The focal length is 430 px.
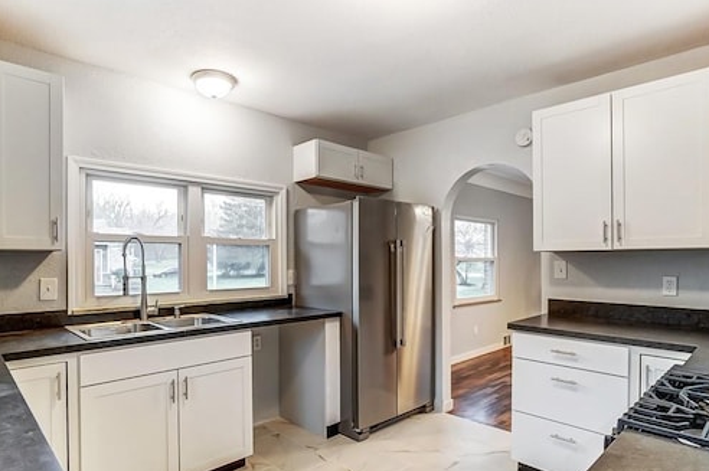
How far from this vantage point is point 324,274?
10.5ft

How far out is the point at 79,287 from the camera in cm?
250

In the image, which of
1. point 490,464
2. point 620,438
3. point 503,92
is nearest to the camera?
point 620,438

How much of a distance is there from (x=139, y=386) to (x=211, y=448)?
56 cm

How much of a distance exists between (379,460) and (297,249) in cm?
168

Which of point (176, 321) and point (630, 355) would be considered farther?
point (176, 321)

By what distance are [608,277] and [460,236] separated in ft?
8.81

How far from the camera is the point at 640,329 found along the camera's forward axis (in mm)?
2187

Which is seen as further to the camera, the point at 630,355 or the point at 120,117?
the point at 120,117

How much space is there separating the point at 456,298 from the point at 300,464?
301 centimetres

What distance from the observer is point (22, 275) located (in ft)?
7.59

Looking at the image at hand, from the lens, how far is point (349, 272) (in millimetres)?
3003

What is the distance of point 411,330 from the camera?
128 inches

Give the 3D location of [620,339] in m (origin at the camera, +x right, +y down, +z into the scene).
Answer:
(1.26, 0.49, 1.96)

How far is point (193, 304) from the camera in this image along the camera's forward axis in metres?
2.91

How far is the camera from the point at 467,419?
3.23 metres

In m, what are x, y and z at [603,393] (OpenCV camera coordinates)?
(1.22, 0.78, 2.02)

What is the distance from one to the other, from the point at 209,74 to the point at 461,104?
173 centimetres

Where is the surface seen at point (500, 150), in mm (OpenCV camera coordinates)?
(1069, -613, 3107)

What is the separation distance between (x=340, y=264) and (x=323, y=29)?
4.99 feet

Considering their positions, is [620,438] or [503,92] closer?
[620,438]

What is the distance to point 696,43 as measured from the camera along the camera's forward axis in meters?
2.27

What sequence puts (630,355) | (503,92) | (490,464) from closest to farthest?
(630,355) → (490,464) → (503,92)
